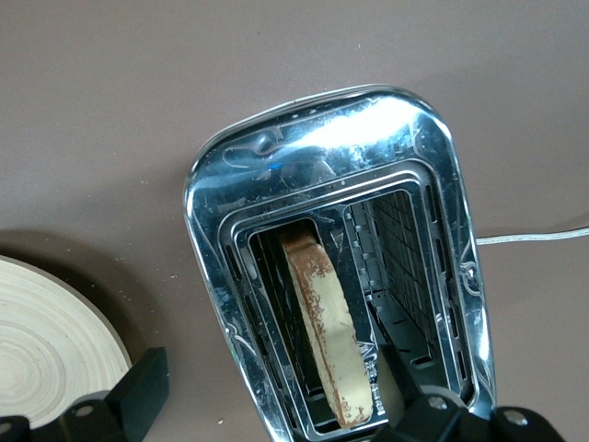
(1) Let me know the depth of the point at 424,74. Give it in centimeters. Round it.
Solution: 34cm
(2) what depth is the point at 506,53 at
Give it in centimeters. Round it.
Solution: 34cm
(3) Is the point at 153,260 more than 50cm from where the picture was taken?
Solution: no
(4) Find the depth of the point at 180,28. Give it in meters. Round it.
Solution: 0.32m
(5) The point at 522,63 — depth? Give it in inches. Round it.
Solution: 14in
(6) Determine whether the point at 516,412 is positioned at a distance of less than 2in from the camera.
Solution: no
